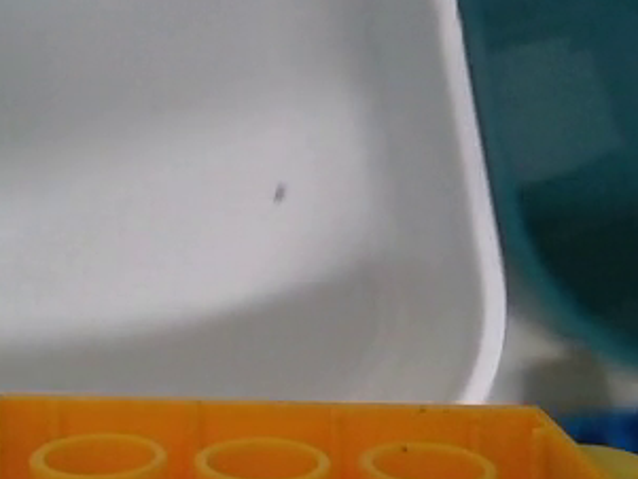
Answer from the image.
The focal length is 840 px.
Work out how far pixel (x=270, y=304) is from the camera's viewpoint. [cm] 26.1 centimeters
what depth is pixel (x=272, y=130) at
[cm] 27.0 centimeters
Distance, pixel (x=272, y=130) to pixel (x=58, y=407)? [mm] 186 millimeters
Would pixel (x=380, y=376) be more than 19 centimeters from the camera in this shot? yes
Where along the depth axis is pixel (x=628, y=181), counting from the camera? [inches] 11.0 inches
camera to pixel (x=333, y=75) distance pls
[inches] 10.8 inches
